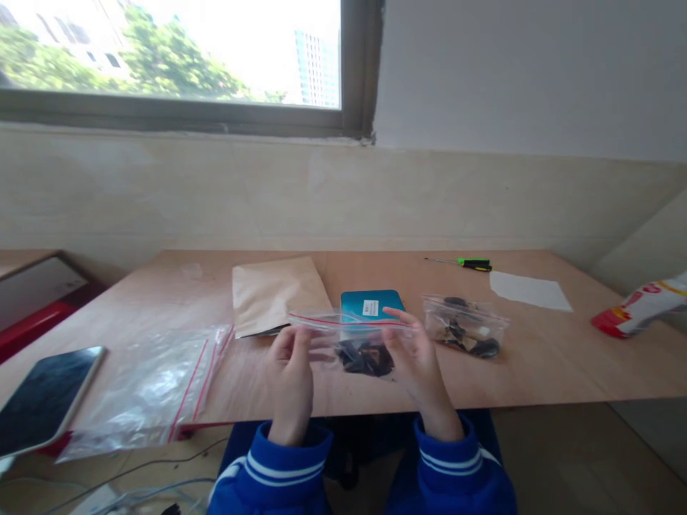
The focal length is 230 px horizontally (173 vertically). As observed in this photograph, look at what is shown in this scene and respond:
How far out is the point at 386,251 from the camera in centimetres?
70.6

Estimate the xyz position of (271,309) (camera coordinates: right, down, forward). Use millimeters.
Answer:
(-136, 134, 456)

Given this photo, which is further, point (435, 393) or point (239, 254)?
point (239, 254)

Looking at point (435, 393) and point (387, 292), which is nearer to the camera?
point (435, 393)

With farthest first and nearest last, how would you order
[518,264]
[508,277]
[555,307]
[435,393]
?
[518,264]
[508,277]
[555,307]
[435,393]

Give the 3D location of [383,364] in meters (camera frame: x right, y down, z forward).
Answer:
(0.047, 0.167, 0.262)

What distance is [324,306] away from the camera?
47.0 centimetres

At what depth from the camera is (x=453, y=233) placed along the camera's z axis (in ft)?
2.167

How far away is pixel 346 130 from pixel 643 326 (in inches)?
30.07

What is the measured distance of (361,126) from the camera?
19.35 inches

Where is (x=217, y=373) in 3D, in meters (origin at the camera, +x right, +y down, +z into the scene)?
(-0.192, 0.238, 0.374)

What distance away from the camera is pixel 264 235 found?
685 mm

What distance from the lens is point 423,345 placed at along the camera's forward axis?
0.816ft

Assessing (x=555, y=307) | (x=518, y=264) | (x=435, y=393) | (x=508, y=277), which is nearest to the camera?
(x=435, y=393)

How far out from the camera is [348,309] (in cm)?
46.1

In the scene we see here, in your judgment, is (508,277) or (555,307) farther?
(508,277)

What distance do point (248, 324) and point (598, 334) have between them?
685mm

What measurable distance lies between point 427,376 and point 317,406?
20.0 centimetres

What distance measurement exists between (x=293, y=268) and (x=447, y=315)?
0.360 m

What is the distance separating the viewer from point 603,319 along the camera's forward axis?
0.408 metres

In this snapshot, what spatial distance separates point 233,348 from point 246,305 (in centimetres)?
10.0

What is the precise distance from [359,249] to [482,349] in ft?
1.488

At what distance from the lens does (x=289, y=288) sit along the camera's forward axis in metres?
0.498
